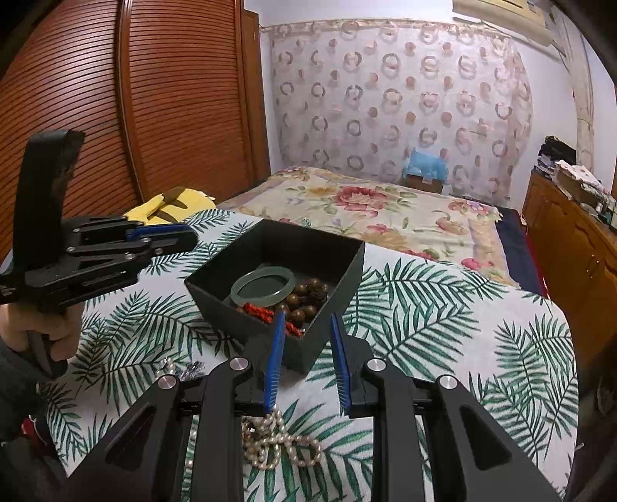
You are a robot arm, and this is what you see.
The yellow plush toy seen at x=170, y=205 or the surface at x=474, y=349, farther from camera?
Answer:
the yellow plush toy seen at x=170, y=205
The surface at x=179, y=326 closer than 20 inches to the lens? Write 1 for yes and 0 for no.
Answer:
1
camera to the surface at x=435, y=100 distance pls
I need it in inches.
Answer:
approx. 53.8 inches
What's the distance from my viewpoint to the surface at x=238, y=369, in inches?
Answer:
approx. 2.9 inches
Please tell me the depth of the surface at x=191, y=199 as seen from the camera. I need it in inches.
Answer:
approx. 27.7 inches
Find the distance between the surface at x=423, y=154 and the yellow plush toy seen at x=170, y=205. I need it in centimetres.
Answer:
approx. 187.0 centimetres
